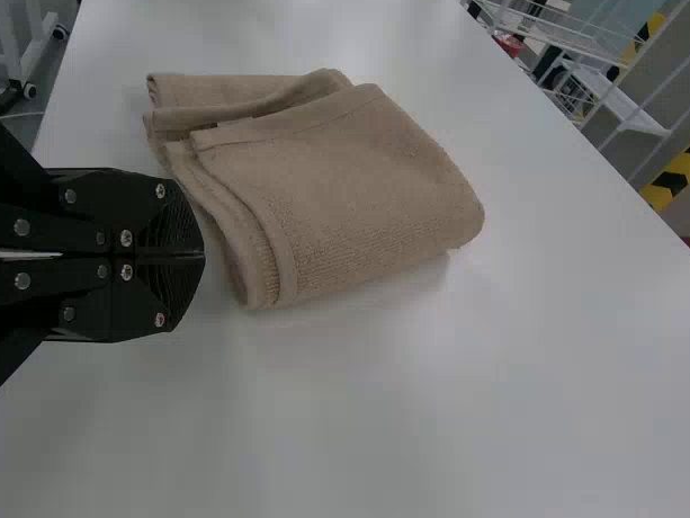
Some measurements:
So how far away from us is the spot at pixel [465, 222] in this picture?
309 mm
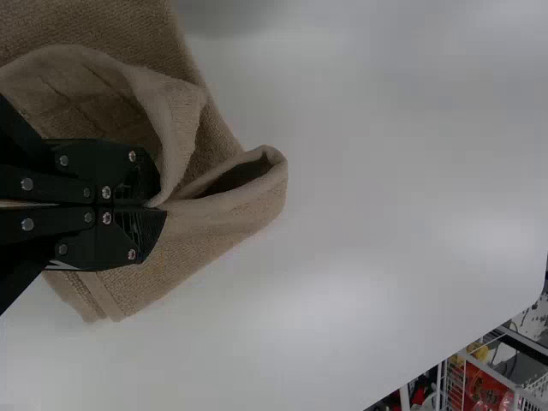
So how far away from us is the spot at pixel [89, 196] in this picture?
140 mm
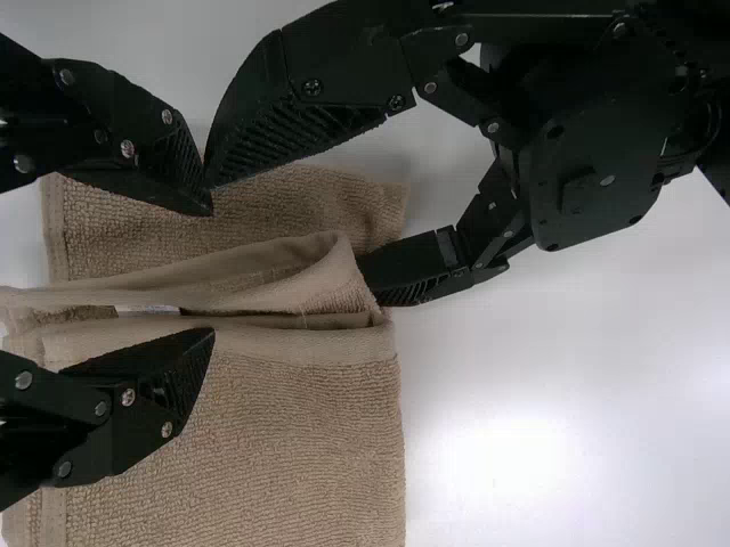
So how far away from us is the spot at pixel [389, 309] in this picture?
271 mm
